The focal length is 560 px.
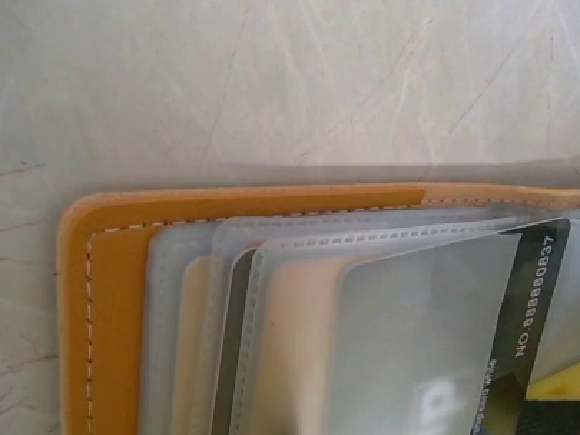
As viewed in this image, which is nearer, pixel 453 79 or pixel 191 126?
pixel 191 126

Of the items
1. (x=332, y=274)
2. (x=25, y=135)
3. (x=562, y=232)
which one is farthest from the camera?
(x=562, y=232)

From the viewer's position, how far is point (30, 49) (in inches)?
2.37

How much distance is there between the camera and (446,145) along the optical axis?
0.10 m

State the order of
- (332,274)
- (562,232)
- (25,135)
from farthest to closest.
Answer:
(562,232)
(332,274)
(25,135)

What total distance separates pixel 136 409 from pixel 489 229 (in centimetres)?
6.4

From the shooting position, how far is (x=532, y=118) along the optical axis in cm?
10.8

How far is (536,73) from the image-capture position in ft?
0.34

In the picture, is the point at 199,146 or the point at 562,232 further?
the point at 562,232

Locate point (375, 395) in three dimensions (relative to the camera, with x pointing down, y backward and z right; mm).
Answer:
(31, -97, 15)

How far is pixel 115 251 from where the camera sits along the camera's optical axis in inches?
2.67

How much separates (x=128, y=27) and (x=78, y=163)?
0.054ft

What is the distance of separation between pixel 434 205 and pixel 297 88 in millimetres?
32

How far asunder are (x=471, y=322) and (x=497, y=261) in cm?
1.2

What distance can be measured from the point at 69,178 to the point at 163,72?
1.7 centimetres

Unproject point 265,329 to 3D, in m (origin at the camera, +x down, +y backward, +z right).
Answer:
(0.016, -0.079, -0.003)

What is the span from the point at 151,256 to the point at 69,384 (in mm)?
20

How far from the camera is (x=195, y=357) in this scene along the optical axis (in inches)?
3.02

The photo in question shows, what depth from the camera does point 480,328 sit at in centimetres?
10.5

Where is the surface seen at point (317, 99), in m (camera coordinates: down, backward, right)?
(-0.017, -0.081, 0.004)

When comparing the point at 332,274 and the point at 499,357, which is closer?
the point at 332,274

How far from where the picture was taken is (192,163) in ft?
0.24

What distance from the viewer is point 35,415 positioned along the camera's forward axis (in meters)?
0.07
